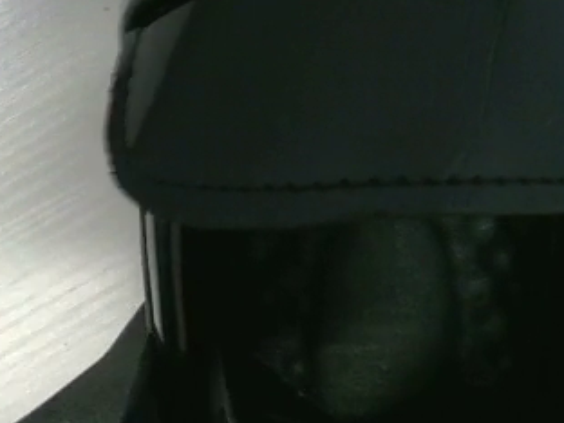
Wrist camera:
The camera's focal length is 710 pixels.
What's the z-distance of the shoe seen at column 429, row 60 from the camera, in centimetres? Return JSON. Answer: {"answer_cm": 10}
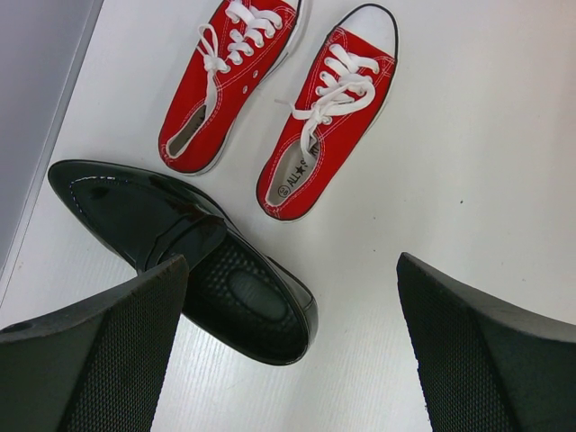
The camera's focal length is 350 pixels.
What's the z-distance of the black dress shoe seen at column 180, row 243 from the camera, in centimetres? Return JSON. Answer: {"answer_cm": 30}
